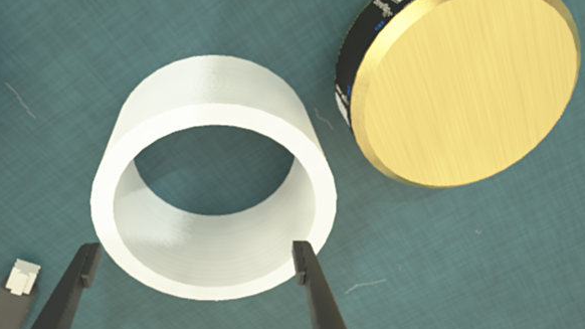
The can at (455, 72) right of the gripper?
yes

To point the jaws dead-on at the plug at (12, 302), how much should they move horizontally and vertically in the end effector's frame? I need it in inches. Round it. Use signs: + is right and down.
(-4, 4)

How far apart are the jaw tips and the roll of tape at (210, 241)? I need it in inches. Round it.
3

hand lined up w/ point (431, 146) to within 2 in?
no

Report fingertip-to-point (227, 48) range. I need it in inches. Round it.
3

